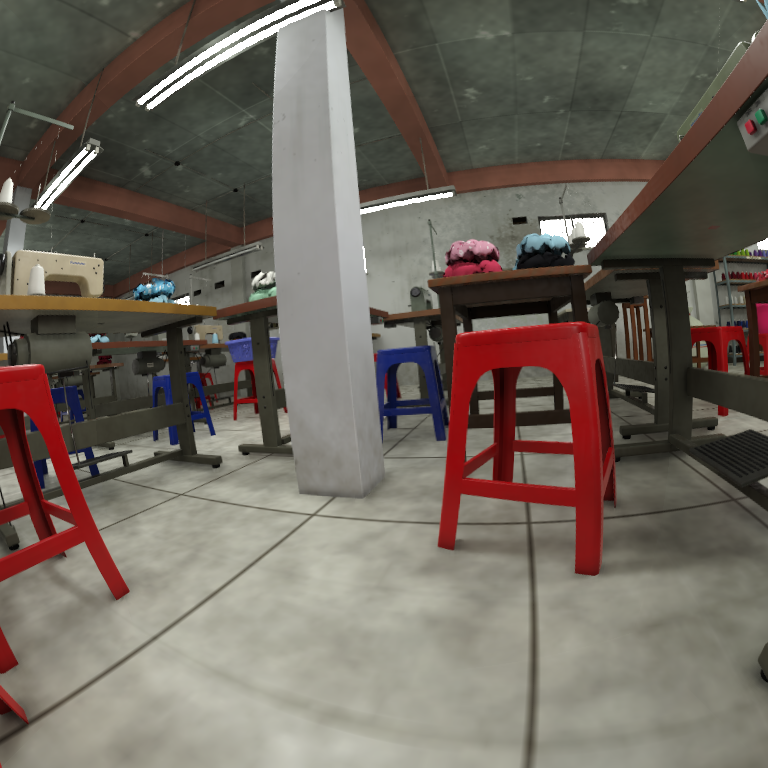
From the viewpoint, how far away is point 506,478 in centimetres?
102.8

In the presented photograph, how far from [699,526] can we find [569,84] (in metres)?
3.845

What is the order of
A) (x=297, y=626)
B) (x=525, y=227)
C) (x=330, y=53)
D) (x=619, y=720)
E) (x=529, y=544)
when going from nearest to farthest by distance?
(x=619, y=720) → (x=297, y=626) → (x=529, y=544) → (x=330, y=53) → (x=525, y=227)

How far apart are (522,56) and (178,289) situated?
6.948 m

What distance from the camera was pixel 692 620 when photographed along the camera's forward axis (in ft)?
1.121

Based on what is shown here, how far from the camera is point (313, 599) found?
0.603 meters

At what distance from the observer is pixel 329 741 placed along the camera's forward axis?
28.6 cm

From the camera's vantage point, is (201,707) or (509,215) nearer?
(201,707)

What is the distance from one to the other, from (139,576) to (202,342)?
270.5 centimetres

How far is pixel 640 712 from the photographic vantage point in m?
0.233

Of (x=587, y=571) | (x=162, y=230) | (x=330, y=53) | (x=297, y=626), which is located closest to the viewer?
(x=297, y=626)

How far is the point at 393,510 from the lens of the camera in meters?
1.007

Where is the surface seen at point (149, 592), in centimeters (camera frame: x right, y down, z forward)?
(-49.8, 44.2, 58.1)

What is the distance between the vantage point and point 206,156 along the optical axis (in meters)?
3.304

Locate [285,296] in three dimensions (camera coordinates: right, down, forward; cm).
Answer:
(-31.8, -28.2, 113.5)

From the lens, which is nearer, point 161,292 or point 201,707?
point 201,707

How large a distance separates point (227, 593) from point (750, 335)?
98.47 inches

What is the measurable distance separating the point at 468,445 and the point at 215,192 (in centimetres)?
476.1

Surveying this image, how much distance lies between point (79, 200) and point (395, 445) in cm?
440.7

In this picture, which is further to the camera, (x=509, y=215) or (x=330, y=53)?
(x=509, y=215)

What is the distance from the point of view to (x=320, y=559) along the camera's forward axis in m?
0.757

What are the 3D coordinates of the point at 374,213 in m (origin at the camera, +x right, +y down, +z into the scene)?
(-0.140, -2.516, 5.032)

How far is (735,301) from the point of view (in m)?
3.314
